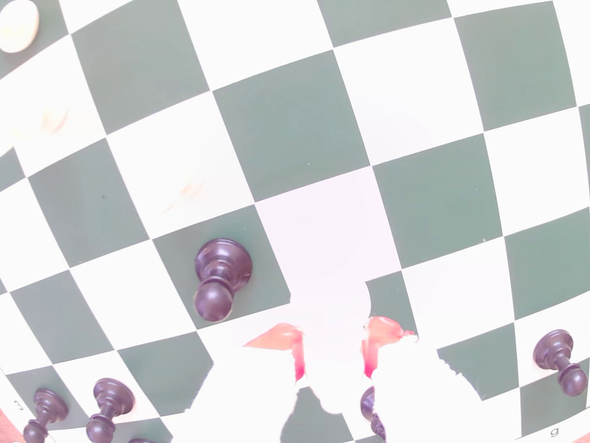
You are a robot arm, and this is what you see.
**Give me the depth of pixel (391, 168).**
Around 15.4 cm.

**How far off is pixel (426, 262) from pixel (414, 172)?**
Straight line: 3.3 cm.

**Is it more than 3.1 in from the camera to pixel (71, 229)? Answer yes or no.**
Yes.

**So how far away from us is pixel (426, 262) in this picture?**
Approximately 16.7 cm.

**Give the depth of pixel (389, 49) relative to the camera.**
About 13.9 cm from the camera.

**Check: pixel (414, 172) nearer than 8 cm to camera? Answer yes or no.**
No.

